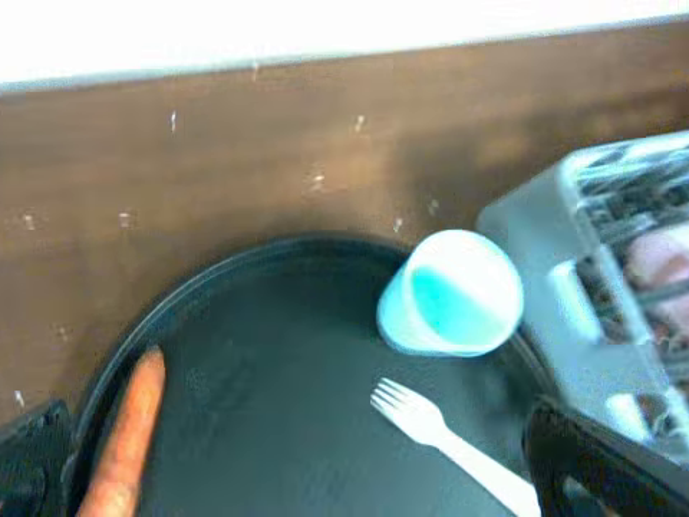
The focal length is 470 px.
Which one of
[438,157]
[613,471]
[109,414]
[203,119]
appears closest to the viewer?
[613,471]

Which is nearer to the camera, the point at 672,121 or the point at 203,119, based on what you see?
the point at 203,119

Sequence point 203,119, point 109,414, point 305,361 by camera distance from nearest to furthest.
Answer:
point 109,414, point 305,361, point 203,119

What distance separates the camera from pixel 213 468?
30.0 cm

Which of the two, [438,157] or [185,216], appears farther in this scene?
[438,157]

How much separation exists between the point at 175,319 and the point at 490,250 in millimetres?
219

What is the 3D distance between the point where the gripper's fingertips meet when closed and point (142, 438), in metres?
0.230

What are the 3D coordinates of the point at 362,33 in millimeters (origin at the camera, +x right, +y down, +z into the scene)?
(17, -216, 451)

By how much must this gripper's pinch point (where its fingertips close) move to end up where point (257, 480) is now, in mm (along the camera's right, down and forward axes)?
(-48, 114, 211)

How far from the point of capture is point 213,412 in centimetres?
31.1

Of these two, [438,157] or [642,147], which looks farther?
[438,157]

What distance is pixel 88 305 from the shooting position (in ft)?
1.032

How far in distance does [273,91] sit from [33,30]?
0.193m

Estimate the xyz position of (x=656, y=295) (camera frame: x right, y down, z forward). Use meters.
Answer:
(0.232, 0.027, 0.368)

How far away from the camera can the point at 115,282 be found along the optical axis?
325 mm

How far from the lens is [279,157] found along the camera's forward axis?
397mm

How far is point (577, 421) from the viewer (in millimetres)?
83

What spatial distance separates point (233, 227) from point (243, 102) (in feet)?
0.398

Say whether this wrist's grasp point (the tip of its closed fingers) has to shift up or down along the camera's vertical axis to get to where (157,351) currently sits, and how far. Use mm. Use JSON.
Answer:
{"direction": "down", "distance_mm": 28}

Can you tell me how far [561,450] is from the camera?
8.7 centimetres

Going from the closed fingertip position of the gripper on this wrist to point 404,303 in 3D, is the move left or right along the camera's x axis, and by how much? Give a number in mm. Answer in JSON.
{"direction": "right", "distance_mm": 46}

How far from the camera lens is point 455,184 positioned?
1.429ft

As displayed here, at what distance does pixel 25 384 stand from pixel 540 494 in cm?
31.7

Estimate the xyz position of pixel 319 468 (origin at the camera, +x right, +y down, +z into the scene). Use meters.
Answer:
(-0.018, 0.144, 0.318)

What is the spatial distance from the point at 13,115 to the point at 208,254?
0.637 ft

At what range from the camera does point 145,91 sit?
0.385 metres
